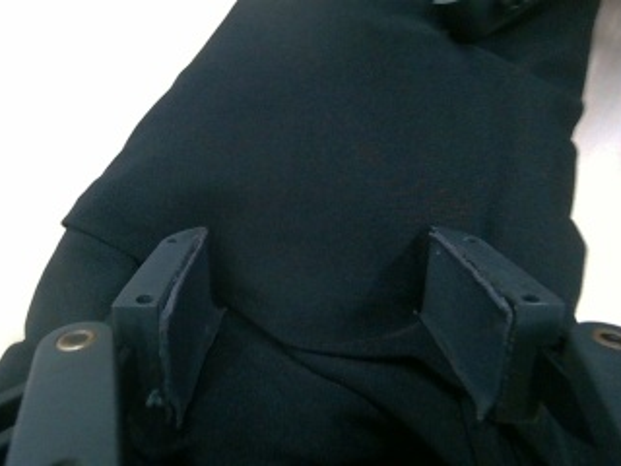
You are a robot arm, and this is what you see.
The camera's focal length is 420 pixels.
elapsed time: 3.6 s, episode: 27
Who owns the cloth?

The photo doesn't show who the cloth belongs to, so I can't tell.

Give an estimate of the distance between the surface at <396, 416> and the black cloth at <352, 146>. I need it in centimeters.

I get 9.8 cm.

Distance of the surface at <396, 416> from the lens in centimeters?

10.1 cm, roughly.

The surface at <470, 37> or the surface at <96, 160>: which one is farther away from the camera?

Probably the surface at <470, 37>.

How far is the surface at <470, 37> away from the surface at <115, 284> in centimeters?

That's roughly 18.3 cm.

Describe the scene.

A large piece of dark, wrinkled cloth fills most of the view, lying on a pale surface. Two dark gripper fingers reach in from the bottom left and right, with the cloth between and beneath them.

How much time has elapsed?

3.6 s

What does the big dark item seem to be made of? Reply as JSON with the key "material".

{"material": "fabric"}

